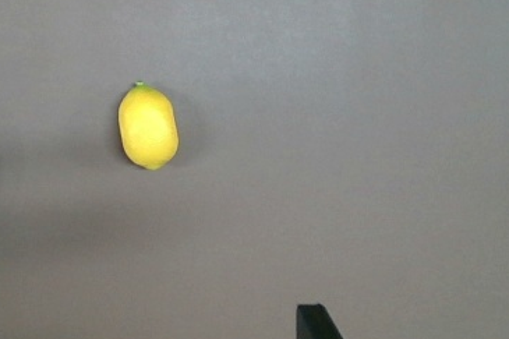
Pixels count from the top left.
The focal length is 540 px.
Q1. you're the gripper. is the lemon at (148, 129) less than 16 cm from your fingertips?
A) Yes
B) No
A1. B)

